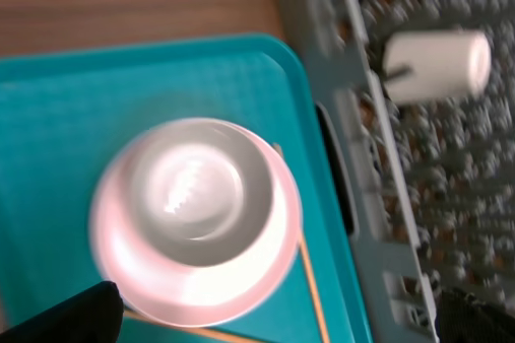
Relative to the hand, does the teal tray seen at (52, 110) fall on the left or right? Left
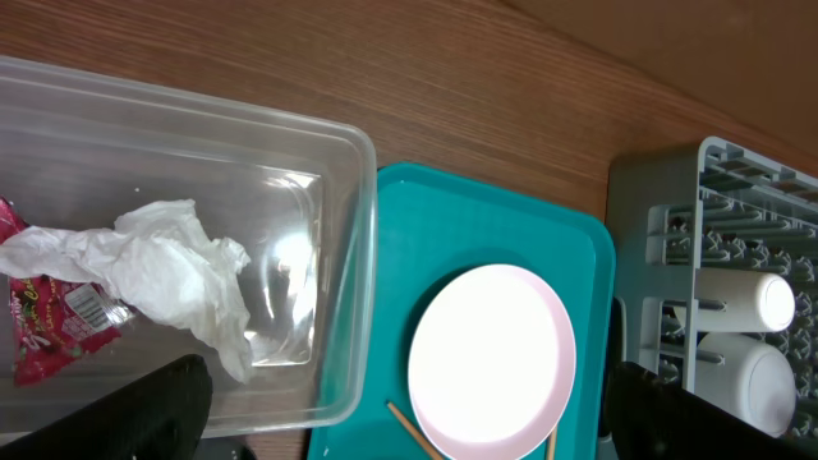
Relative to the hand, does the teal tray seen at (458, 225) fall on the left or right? Right
